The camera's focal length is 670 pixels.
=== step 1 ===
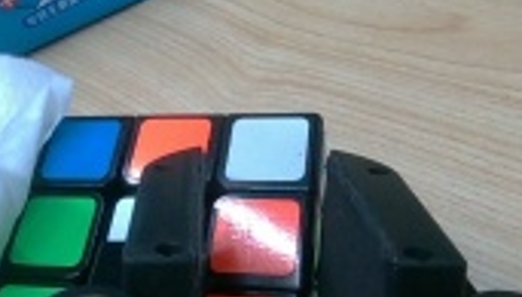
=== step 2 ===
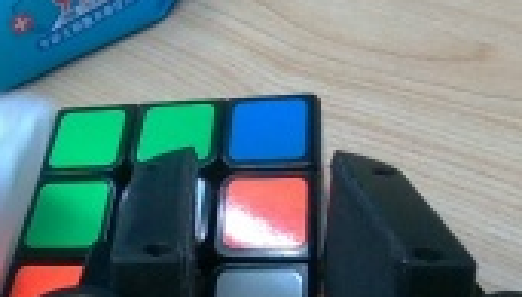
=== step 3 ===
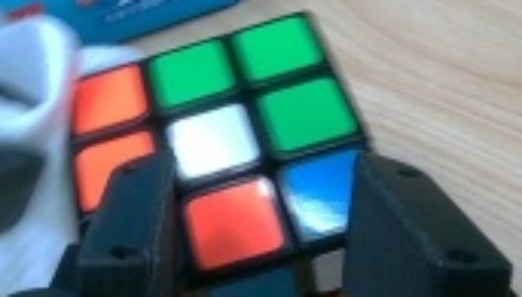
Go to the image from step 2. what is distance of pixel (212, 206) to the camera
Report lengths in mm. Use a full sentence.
Pixel (212, 206) appears at a camera distance of 99 mm.
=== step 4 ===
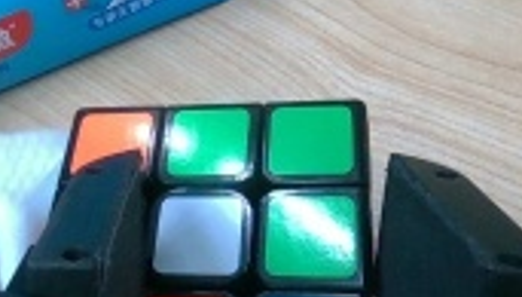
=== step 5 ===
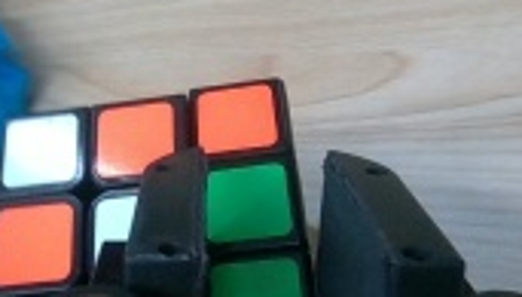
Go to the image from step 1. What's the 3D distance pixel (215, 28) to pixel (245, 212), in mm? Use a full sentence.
distance from pixel (215, 28) to pixel (245, 212) is roughly 145 mm
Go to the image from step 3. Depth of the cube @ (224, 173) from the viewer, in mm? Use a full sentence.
In camera coordinates, the cube @ (224, 173) has a depth of 104 mm.
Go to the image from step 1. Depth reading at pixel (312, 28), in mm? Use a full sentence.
The camera is separated from pixel (312, 28) by 222 mm.
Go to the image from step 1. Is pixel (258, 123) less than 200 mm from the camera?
yes
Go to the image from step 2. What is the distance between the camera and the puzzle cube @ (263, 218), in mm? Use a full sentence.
The puzzle cube @ (263, 218) is at a depth of 96 mm.
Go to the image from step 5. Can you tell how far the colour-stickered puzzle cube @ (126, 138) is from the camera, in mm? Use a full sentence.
The scene depth at the colour-stickered puzzle cube @ (126, 138) is 115 mm.
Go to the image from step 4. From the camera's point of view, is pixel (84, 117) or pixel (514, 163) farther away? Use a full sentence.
Between pixel (514, 163) and pixel (84, 117), the one lying at greater depth is pixel (514, 163).
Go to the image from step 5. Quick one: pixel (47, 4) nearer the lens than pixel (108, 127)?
no
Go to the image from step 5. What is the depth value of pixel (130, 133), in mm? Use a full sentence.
The distance from the camera to pixel (130, 133) is 117 mm.
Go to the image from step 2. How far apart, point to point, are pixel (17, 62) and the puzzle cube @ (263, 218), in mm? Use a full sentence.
The distance of pixel (17, 62) from the puzzle cube @ (263, 218) is about 149 mm.
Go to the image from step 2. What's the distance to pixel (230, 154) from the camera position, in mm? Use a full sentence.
The camera sees pixel (230, 154) at a depth of 105 mm.
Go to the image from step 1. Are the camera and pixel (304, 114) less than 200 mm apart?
yes
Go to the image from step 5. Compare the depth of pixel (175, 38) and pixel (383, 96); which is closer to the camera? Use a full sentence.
Comparing pixel (175, 38) with pixel (383, 96), the nearer to the camera is pixel (383, 96).
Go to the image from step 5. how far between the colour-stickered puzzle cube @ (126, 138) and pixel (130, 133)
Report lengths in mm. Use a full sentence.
The distance of the colour-stickered puzzle cube @ (126, 138) from pixel (130, 133) is about 2 mm.
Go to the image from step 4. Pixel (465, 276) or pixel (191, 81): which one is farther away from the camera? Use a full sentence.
Of the pair pixel (465, 276) and pixel (191, 81), the one farther out is pixel (191, 81).
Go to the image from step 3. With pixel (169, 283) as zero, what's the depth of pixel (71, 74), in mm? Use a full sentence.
The additional distance from the camera to pixel (71, 74), beyond pixel (169, 283), is 34 mm.
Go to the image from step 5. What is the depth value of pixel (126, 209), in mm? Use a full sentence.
Pixel (126, 209) has a depth from the camera of 102 mm.
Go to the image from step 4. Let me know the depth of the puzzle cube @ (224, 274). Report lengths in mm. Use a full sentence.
The estimated depth of the puzzle cube @ (224, 274) from the camera is 92 mm.
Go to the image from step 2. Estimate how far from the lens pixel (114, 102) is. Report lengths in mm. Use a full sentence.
From the lens, pixel (114, 102) is about 218 mm away.
